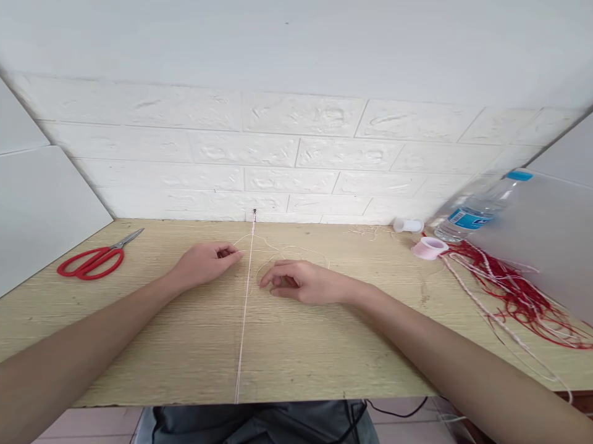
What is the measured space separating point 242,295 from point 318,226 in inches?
11.62

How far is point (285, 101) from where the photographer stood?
0.302 metres

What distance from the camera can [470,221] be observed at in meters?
0.494

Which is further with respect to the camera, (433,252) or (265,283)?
(433,252)

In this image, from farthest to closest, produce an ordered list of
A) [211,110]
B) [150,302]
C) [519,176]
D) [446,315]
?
[519,176]
[446,315]
[211,110]
[150,302]

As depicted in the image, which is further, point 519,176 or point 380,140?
point 519,176

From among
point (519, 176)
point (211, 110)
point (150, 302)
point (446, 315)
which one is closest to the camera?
point (150, 302)

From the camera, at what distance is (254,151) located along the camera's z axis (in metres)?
0.358

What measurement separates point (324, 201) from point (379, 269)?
0.225 m

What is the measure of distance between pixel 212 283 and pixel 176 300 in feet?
0.198

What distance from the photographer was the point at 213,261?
0.299 metres

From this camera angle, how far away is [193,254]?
0.975ft

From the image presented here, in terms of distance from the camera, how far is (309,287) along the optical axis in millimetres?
282

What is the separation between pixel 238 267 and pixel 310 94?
1.317 feet

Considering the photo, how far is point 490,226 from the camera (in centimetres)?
50.7

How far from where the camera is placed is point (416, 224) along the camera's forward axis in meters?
0.528

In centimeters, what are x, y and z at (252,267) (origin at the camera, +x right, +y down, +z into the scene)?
(-8.6, 11.6, 36.8)

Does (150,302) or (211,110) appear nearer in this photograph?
(150,302)

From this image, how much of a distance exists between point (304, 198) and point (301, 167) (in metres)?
0.095

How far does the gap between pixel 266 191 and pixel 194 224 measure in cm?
21.9

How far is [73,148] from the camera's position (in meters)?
0.308

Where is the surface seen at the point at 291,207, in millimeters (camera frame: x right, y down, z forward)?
(-15, -48, 480)

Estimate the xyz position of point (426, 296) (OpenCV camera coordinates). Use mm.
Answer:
(228, 176, 378)
